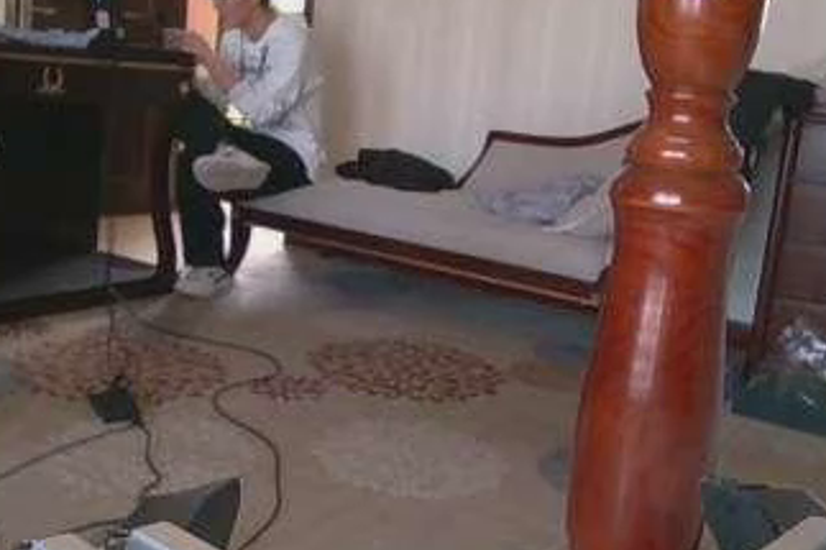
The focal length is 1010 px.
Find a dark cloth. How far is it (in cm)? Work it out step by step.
Position in the image: (377, 165)
Edges: (353, 160), (453, 180)
Apparent size = sqrt((453 - 353)**2 + (180 - 160)**2) = 102 px
Real size ~ 42.2 cm
Distance from the camera = focal length * real size / apparent size = 1010 * 42.2 / 102 = 417.9 cm
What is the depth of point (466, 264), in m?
3.36
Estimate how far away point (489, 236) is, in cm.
329.4
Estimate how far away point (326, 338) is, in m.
3.17
